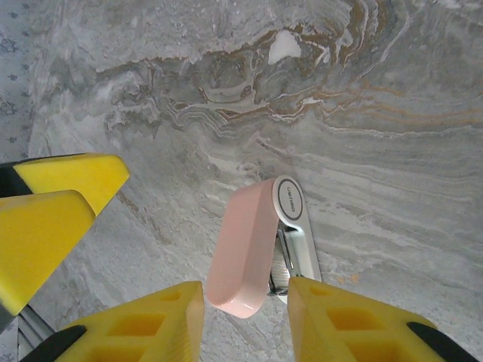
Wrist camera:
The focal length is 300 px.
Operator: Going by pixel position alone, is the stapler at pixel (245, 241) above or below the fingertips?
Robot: above
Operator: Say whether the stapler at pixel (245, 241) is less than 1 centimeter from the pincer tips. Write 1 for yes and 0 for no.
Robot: 0
